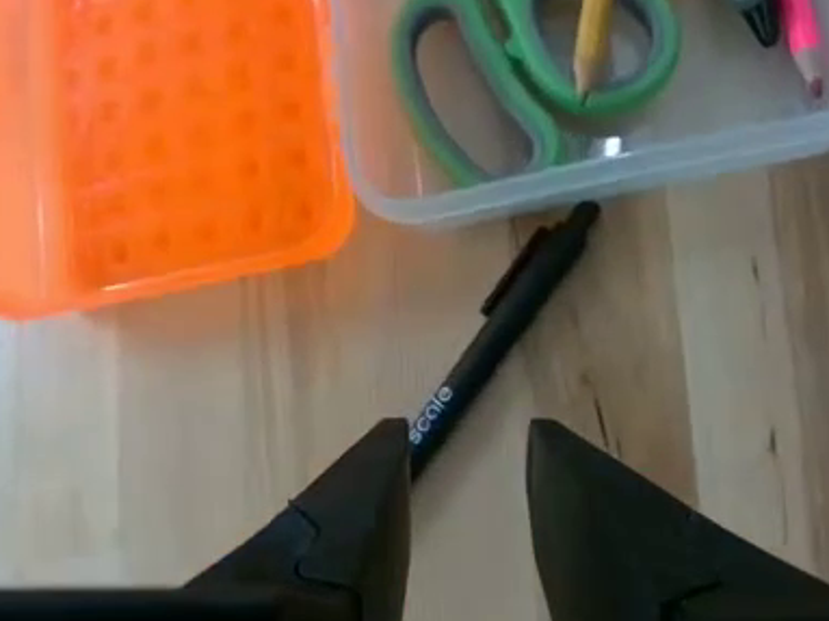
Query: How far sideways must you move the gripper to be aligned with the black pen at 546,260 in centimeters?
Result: right: 2.6 centimetres
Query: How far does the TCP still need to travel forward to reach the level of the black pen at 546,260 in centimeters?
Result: around 9.2 centimetres
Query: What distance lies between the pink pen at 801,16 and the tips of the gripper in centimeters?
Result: around 15.1 centimetres
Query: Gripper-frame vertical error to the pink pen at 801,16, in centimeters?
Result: up: 7.2 centimetres
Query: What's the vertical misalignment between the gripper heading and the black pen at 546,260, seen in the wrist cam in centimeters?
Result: up: 0.9 centimetres
